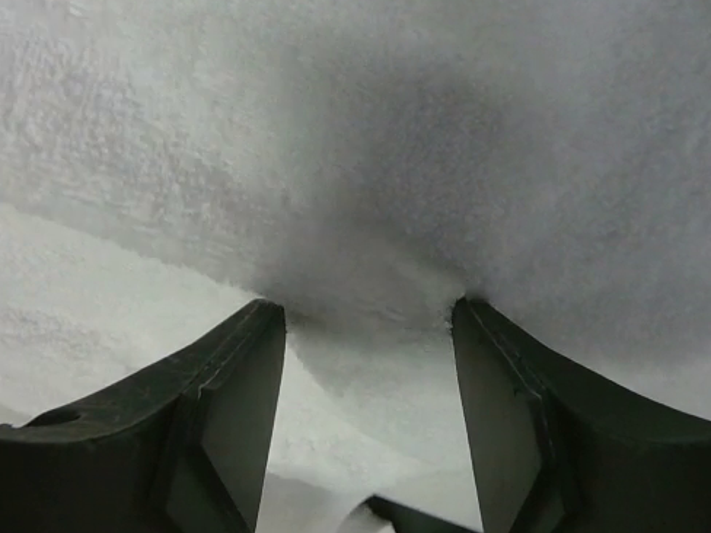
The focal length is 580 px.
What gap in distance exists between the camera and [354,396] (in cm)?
19.5

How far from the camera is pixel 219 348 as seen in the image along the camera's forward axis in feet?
0.34

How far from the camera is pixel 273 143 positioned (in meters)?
0.11

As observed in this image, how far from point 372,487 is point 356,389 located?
8.7cm

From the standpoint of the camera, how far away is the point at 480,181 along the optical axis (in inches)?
4.34

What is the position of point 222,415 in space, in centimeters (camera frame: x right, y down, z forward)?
(-2.1, 2.4, 9.3)

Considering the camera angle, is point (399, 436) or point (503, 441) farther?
point (399, 436)

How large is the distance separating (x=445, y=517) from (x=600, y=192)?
21.5 centimetres

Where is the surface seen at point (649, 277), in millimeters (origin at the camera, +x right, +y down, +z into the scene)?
(63, 2, 122)

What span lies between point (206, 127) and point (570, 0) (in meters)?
0.07

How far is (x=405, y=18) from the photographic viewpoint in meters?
0.09

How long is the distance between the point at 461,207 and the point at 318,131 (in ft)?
0.11

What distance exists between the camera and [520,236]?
120 mm

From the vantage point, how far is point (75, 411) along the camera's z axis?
0.252 ft

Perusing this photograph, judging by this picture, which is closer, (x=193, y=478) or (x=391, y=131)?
(x=193, y=478)

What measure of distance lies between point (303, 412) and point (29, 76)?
0.14 meters

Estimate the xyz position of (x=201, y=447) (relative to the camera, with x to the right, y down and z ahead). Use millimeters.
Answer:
(-21, 25, 82)

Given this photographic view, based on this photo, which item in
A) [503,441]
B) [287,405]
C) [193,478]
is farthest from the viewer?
[287,405]

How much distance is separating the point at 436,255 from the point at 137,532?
8.5 cm

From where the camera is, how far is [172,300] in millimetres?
170

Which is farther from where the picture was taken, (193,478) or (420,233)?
(420,233)

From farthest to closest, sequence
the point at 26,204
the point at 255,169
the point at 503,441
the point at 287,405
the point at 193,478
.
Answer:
1. the point at 287,405
2. the point at 26,204
3. the point at 255,169
4. the point at 503,441
5. the point at 193,478

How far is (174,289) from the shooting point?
0.541ft
